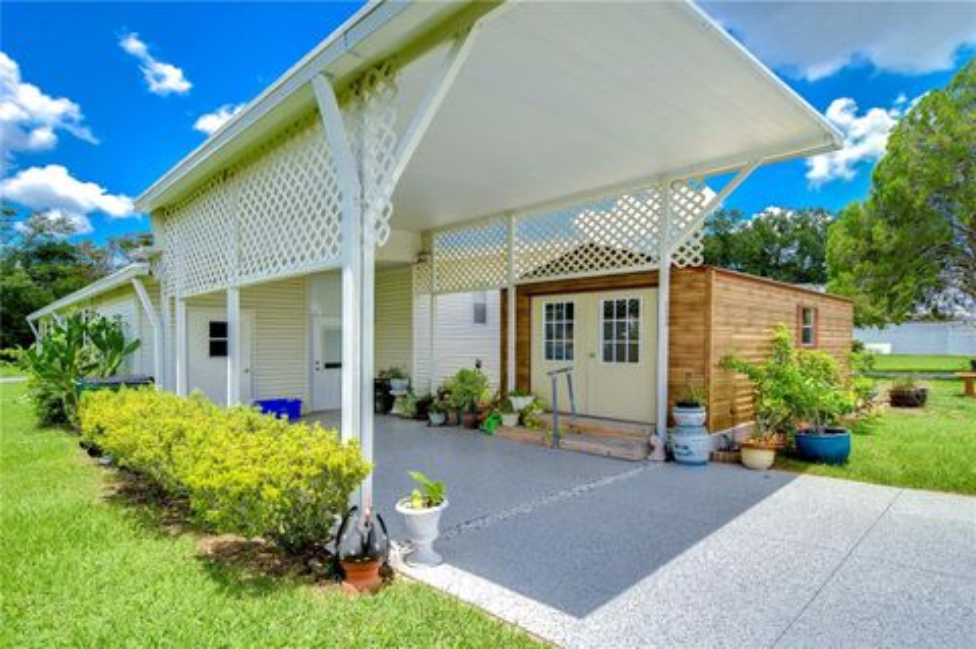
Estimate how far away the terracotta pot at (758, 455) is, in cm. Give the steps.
Edges: (740, 457), (775, 457)
Actual size ≈ 39.6 cm
Size in pixels = 775 − 740 = 35 px
Focal length ≈ 530 px
Depth = focal length × actual size ÷ size in pixels = 530 × 39.6 ÷ 35 = 599.7 cm
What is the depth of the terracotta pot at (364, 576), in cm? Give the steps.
Edges: (343, 580), (382, 580)
Actual size ≈ 22.2 cm
Size in pixels = 382 − 343 = 39 px
Depth = focal length × actual size ÷ size in pixels = 530 × 22.2 ÷ 39 = 301.7 cm
